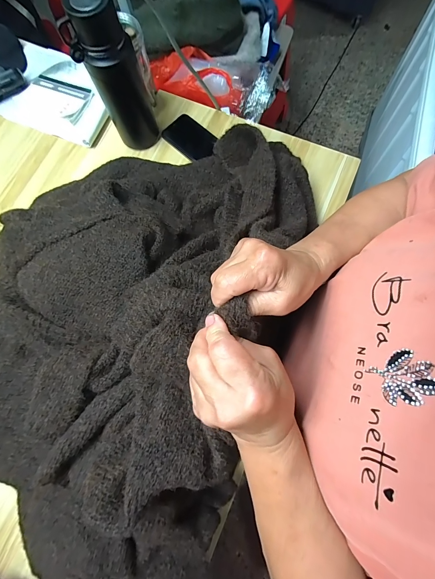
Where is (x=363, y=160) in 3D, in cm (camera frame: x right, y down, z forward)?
(55.8, -49.3, 99.8)

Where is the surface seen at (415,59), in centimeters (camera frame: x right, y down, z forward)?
(58.8, -68.6, 76.7)

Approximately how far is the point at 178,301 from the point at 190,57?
0.71m

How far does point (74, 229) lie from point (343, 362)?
1.218 ft

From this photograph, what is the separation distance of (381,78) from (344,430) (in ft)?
6.01

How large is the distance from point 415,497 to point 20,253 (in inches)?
19.88

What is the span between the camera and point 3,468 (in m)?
0.40

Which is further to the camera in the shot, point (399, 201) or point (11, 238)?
point (11, 238)

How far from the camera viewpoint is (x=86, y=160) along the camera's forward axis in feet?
1.92

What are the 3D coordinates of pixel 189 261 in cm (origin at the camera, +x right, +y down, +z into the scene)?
(-3.8, -3.9, 36.7)

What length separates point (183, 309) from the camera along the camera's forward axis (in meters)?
0.28

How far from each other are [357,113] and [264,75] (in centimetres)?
108.1

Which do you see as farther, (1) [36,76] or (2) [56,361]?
(1) [36,76]

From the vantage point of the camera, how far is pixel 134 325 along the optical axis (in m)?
0.29

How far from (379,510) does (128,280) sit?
325 millimetres

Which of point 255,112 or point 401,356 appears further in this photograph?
point 255,112

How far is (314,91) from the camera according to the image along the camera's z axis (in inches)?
53.82

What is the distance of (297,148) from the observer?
57.3 cm

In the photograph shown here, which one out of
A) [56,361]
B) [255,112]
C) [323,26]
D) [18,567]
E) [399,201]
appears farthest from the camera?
[323,26]

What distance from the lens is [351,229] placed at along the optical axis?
0.27m

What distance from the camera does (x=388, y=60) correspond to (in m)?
1.34

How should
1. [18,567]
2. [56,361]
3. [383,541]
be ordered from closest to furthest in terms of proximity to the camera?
[383,541]
[56,361]
[18,567]

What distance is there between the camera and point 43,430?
1.100ft
